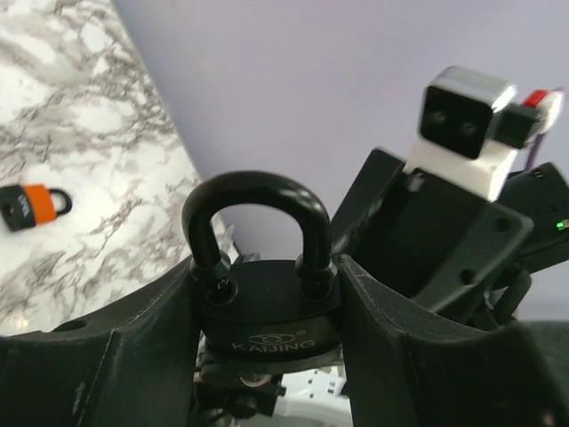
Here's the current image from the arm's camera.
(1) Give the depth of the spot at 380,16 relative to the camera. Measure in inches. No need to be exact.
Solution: about 20 inches
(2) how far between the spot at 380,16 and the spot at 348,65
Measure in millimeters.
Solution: about 79 millimeters
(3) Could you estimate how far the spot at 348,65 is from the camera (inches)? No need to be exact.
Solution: about 21 inches
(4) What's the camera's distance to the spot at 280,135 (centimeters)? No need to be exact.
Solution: about 63 centimeters
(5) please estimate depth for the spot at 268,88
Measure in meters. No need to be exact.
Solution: about 0.59 meters
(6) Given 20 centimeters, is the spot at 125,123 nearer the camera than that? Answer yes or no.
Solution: no
